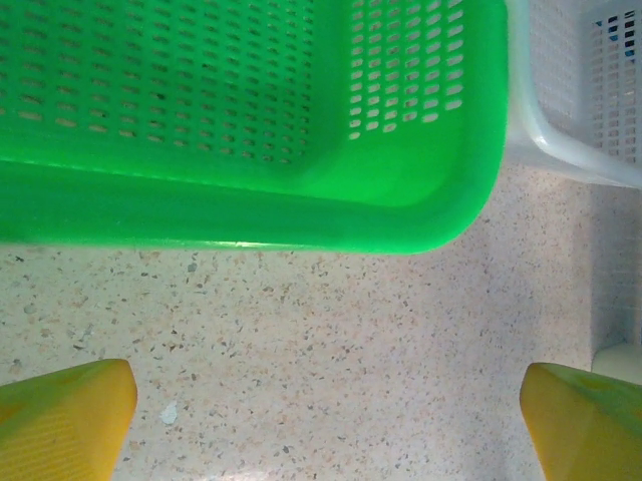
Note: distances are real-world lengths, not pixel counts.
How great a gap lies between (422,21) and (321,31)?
64 mm

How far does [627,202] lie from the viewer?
527 millimetres

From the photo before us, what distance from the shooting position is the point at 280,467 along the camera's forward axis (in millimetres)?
219

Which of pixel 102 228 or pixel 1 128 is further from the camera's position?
pixel 1 128

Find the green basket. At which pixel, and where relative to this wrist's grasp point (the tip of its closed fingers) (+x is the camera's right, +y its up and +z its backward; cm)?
(301, 200), offset (-0.7, 4.7, -3.2)

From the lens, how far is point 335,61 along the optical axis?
232mm

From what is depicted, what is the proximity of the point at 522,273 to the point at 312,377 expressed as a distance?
24.4cm

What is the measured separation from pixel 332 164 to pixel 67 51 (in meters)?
0.14

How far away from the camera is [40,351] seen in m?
0.16

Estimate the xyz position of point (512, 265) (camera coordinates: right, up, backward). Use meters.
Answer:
(0.176, -0.023, -0.358)

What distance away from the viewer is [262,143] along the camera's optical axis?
213mm

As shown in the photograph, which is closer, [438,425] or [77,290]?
[77,290]

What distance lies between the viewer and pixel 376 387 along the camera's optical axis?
261 millimetres

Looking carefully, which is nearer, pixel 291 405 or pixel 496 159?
pixel 496 159

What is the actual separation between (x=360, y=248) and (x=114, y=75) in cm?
13.5

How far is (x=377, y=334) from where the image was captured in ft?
0.86

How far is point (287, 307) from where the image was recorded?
22.4 centimetres

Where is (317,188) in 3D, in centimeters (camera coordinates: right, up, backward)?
(-0.2, 2.9, -22.4)
